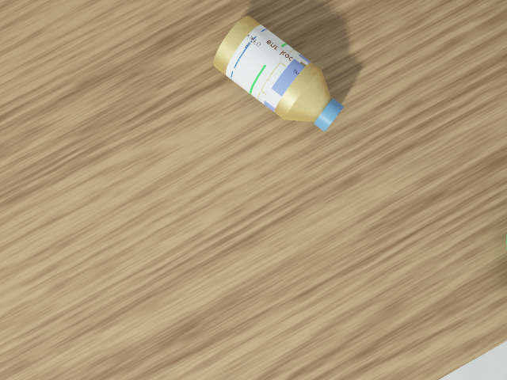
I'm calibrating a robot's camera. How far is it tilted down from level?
85 degrees.
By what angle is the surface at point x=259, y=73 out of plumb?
59 degrees.
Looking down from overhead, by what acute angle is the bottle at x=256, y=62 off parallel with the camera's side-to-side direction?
38 degrees.
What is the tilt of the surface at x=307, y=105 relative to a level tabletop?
43 degrees.
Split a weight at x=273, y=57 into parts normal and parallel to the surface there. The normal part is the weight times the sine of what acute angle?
83 degrees.
